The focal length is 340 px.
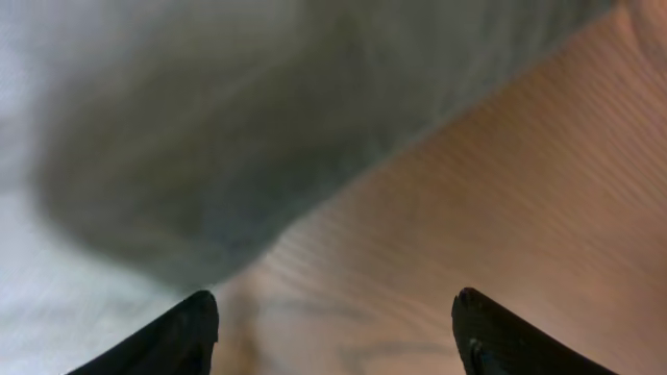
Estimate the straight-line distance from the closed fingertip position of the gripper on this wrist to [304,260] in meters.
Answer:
0.080

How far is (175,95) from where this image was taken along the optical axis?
0.421 ft

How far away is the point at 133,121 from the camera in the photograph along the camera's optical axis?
131mm

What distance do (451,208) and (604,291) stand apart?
0.138m

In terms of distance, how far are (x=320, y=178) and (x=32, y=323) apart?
164 mm

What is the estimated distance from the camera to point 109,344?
0.183 metres

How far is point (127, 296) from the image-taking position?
16.9 centimetres

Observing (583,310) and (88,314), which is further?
(583,310)

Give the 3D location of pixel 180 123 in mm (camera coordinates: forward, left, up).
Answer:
(134, 62, 26)

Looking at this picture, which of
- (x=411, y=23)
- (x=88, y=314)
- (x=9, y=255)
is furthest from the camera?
(x=88, y=314)

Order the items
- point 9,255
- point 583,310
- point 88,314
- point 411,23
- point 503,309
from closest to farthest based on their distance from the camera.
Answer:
point 503,309
point 411,23
point 9,255
point 88,314
point 583,310

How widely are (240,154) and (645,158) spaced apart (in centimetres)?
20.2

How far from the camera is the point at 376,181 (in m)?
0.158

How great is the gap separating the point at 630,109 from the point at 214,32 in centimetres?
18.7

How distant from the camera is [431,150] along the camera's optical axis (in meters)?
0.154

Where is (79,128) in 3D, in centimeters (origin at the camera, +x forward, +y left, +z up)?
(12.9, 9.9, 2.3)

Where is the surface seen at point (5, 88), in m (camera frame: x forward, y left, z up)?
(0.120, 0.118, 0.036)

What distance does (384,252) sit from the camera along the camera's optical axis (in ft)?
0.584

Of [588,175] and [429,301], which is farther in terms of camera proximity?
[429,301]

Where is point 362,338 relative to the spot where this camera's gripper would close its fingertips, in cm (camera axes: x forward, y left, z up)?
(11.2, -1.7, -5.9)

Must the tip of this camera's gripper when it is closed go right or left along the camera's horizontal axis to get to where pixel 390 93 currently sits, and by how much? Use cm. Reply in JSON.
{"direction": "right", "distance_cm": 2.3}

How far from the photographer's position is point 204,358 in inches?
3.42

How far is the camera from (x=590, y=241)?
19.5 centimetres

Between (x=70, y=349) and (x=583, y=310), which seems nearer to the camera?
(x=70, y=349)

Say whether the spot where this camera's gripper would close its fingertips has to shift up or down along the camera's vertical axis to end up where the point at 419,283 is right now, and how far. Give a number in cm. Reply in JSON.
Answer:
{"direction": "down", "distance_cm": 2.1}

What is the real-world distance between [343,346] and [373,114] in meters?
0.146

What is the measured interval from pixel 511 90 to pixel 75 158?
7.21 inches
